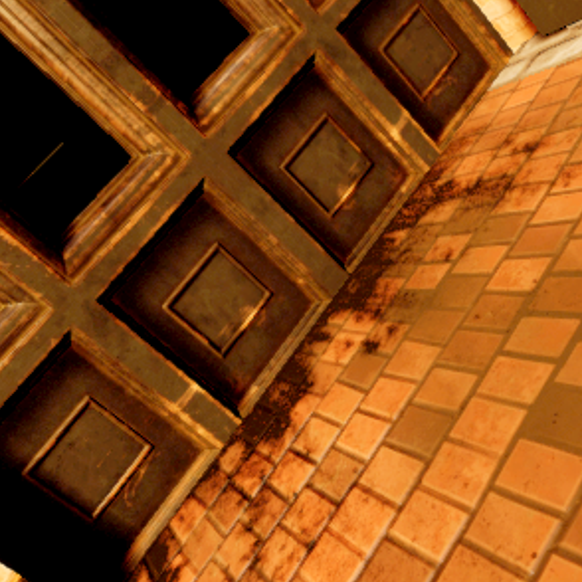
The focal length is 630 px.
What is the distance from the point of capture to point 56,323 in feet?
7.06

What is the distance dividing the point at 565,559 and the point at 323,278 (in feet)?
5.19

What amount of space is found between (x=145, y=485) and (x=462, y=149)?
184 centimetres

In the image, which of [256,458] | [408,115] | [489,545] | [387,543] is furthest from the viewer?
[408,115]

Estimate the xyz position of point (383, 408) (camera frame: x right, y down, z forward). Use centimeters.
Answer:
(26, 33, 181)

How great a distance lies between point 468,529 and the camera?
1327mm

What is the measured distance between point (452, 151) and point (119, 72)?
4.63ft

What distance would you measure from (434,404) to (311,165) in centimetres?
129

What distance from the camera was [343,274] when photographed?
263cm

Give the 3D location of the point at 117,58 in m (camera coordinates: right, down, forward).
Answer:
(-0.62, -0.83, 2.22)

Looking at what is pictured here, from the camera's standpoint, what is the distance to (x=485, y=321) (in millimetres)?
1743

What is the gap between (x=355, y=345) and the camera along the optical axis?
2167mm

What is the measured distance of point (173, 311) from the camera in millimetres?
2383

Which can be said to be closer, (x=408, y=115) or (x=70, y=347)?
(x=70, y=347)

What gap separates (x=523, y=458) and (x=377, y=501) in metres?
0.39

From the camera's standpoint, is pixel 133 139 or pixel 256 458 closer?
pixel 256 458

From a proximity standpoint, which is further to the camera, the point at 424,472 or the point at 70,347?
the point at 70,347

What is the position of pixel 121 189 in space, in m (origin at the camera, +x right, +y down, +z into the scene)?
(-0.62, -0.38, 2.30)

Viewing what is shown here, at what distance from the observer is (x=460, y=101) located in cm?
295

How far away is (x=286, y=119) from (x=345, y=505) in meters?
1.56

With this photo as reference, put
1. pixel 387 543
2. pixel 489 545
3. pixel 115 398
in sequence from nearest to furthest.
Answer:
pixel 489 545, pixel 387 543, pixel 115 398

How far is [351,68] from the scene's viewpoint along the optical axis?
263 cm

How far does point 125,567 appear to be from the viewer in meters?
2.30
